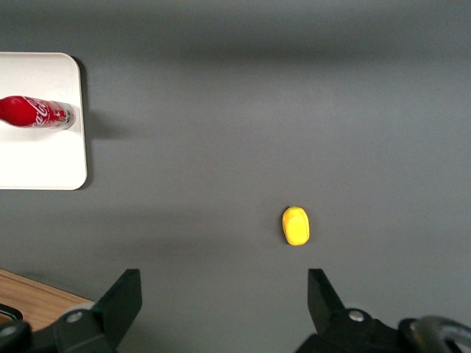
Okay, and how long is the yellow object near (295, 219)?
77 mm.

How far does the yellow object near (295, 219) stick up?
44 mm.

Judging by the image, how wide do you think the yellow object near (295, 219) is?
51 mm.

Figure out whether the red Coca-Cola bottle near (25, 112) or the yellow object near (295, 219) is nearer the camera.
The red Coca-Cola bottle.

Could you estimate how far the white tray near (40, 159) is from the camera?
572 mm.

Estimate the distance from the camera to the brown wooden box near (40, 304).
561 mm.

